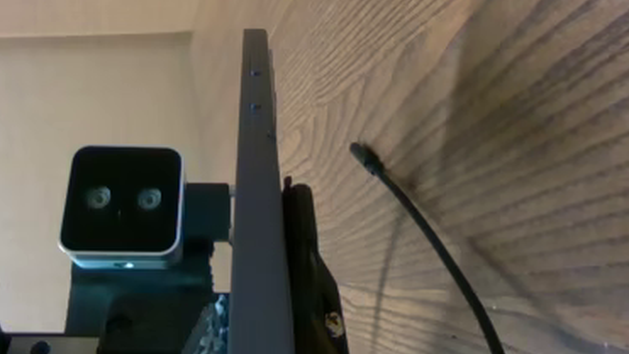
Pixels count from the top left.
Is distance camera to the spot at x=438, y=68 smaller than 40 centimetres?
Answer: Yes.
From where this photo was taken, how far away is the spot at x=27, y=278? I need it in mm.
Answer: Roughly 792 millimetres.
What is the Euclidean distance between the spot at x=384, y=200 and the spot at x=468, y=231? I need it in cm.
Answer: Roughly 8 centimetres.
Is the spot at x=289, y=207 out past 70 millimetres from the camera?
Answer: Yes.
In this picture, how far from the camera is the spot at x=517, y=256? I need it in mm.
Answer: Roughly 219 millimetres.
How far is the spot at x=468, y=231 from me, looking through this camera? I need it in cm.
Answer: Roughly 25 centimetres.
